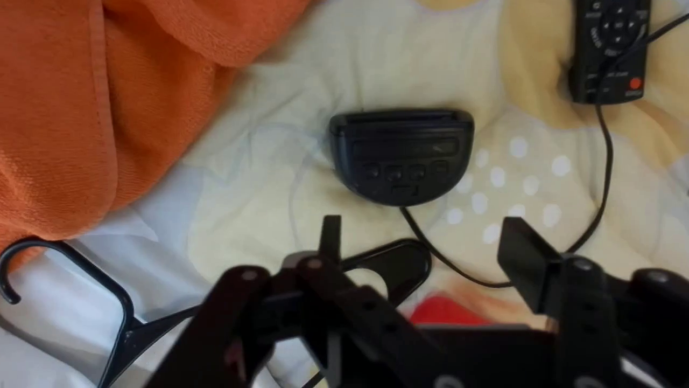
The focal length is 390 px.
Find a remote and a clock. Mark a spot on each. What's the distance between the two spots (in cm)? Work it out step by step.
Remote: at (611, 51), depth: about 27.0 cm
Clock: at (403, 157), depth: about 26.5 cm
Gap across the image: about 16.0 cm
Depth gap = 27.0 - 26.5 = 0.5 cm
Distance = sqrt(gap across the image^2 + depth gap^2) = sqrt(16.0^2 + 0.5^2) = 16.0 cm
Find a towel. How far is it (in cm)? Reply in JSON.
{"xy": [60, 118], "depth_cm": 20.8}
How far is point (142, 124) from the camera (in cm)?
24.8
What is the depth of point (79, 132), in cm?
21.7
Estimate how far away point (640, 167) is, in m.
0.303
